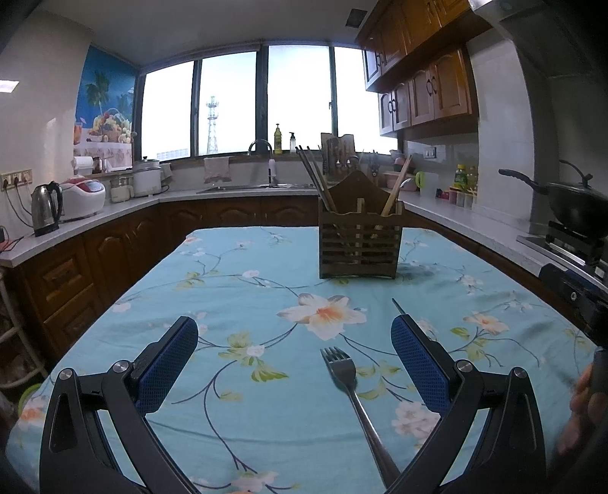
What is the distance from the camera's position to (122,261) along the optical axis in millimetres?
1007

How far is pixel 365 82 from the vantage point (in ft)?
5.293

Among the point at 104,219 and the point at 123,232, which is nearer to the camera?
the point at 104,219

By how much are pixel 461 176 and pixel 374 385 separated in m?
1.395

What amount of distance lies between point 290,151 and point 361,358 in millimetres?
1874

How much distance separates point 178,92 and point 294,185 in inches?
61.05

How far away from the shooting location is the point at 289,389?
0.186m

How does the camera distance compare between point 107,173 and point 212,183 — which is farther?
point 212,183

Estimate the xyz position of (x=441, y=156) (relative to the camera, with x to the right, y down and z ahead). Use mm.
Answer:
(1064, -664, 1342)

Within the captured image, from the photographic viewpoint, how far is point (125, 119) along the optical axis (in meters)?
1.571

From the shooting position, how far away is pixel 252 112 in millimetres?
1848

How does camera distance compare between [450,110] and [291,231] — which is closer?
[291,231]

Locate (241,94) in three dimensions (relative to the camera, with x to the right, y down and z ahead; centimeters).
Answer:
(-47.3, -142.4, 178.7)

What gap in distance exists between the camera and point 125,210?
102.7cm

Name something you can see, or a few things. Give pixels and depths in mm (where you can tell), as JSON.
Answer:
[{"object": "black wok", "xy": [570, 201]}, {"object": "floral tablecloth", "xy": [243, 304], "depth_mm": 322}, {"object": "wooden slatted utensil holder", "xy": [359, 243], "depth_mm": 379}, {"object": "kettle", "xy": [46, 207]}, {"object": "sink", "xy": [263, 186]}, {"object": "metal fork", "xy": [352, 395], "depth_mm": 174}]

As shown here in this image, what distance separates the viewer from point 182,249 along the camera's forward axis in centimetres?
54.3

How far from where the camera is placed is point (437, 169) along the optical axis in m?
1.420

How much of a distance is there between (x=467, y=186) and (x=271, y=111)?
168.5 cm
